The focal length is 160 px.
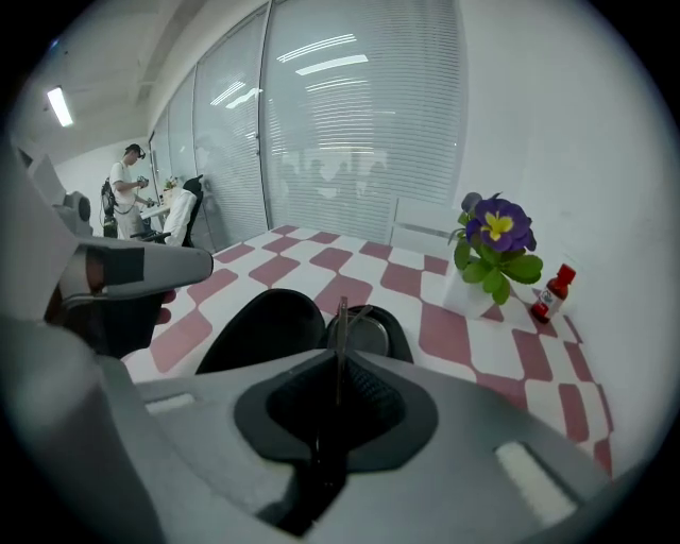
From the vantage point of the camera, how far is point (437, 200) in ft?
1.976

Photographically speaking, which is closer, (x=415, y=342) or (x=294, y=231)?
(x=415, y=342)

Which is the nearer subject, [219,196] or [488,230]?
[488,230]

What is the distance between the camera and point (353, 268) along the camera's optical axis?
279mm

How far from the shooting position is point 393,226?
2.195ft

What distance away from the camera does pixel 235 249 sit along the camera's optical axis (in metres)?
0.332

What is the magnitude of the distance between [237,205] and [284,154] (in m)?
0.640

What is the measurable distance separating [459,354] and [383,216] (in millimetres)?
700

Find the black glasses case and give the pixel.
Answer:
(260, 328)

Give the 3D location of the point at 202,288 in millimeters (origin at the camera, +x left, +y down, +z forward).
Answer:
(226, 26, 211)

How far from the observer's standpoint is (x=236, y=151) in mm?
868

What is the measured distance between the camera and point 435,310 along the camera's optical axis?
0.645ft

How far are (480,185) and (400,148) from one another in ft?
1.202

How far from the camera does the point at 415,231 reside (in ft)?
2.105

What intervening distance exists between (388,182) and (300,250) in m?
0.566

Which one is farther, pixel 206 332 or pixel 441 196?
pixel 441 196

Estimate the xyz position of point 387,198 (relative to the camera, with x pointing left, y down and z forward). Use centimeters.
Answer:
(-20.8, -34.3, 69.1)

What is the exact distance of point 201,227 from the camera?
1548 millimetres
